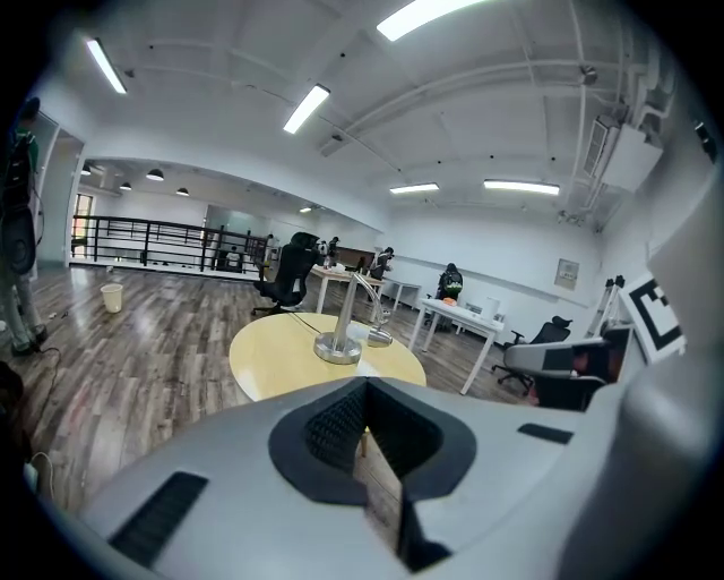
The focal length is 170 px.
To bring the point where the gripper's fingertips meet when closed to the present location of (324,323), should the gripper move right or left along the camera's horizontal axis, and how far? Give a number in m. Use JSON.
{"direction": "left", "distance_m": 0.185}

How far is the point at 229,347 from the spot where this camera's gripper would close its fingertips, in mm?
1780

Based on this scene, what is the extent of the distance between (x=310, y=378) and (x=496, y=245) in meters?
4.472

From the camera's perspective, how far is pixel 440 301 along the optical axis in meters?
2.059

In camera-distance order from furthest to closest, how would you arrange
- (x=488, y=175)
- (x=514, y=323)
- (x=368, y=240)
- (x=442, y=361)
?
(x=368, y=240) → (x=514, y=323) → (x=488, y=175) → (x=442, y=361)

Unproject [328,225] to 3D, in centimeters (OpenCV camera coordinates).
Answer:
(-134.0, -241.5, 594.5)

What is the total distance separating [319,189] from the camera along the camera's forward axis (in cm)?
391.1

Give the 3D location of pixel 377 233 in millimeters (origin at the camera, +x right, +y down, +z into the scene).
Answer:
(445, -2170, 6183)

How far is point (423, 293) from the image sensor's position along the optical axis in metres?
4.681

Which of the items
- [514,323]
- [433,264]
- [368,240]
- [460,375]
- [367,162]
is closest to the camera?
[460,375]

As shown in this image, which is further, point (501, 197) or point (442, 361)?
point (501, 197)

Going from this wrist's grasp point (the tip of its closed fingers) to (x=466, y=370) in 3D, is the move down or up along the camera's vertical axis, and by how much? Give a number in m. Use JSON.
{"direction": "down", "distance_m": 1.019}

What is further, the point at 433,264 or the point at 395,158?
the point at 433,264

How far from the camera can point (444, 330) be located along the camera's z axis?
3.519 m

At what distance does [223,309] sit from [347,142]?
3864mm

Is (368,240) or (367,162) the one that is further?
(368,240)

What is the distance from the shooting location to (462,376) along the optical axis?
1.854 metres

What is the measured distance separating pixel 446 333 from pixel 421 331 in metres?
0.662

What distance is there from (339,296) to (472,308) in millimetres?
3232

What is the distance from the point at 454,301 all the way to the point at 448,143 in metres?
2.814

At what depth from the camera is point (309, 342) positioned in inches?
20.96

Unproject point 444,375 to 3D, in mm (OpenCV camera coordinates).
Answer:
(935, 994, 1816)

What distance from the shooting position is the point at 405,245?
16.860 ft

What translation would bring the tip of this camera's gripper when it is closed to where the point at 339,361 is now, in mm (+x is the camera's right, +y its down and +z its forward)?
(-80, 144, 351)

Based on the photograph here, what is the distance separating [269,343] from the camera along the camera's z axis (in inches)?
18.08

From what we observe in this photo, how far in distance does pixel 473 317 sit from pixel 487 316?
0.169 m

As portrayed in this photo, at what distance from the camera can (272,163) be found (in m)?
2.985
